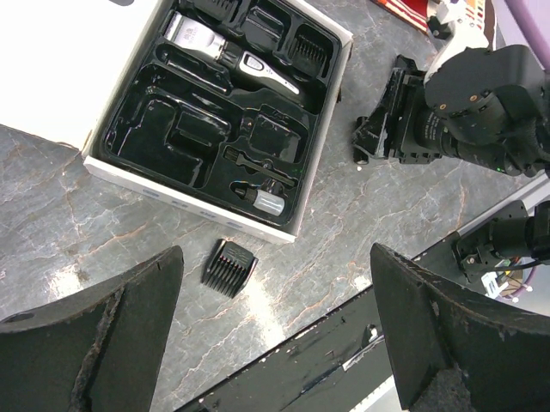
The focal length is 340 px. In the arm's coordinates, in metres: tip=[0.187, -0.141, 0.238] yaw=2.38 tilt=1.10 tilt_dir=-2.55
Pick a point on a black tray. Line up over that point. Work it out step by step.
Black tray: pixel (164, 120)
Spot straight below the gripper: (192, 258)
Offset right in the picture ≈ -0.038 m
Offset up in the picture ≈ 0.145 m
Picture right, in the arm's axes = (cos(yaw), sin(yaw)) = (cos(2.38), sin(2.38)) = (-0.724, 0.690)
Picture up, in the arm's axes = (-sin(yaw), cos(yaw)) = (-0.690, -0.724)
Move = offset right × picture right + offset up × picture up = -0.038 × (-0.724, 0.690) + 0.145 × (-0.690, -0.724) = (-0.073, -0.131) m
Goal = tip + move = (0.187, -0.141) + (-0.073, -0.131) = (0.114, -0.272) m
Distance to move = √((-0.073)² + (-0.131)²) = 0.150 m
Lined up already (within 0.02 m)? 0.150 ≥ 0.02, so no
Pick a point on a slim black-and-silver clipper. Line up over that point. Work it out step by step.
Slim black-and-silver clipper: pixel (225, 51)
Spot straight below the gripper: (192, 258)
Offset right in the picture ≈ 0.017 m
Offset up in the picture ≈ 0.215 m
Picture right, in the arm's axes = (cos(yaw), sin(yaw)) = (cos(2.38), sin(2.38)) = (-0.724, 0.690)
Picture up, in the arm's axes = (-sin(yaw), cos(yaw)) = (-0.690, -0.724)
Move = offset right × picture right + offset up × picture up = 0.017 × (-0.724, 0.690) + 0.215 × (-0.690, -0.724) = (-0.161, -0.144) m
Goal = tip + move = (0.187, -0.141) + (-0.161, -0.144) = (0.026, -0.285) m
Distance to move = √((-0.161)² + (-0.144)²) = 0.216 m
Lined up already (within 0.02 m)? 0.216 ≥ 0.02, so no
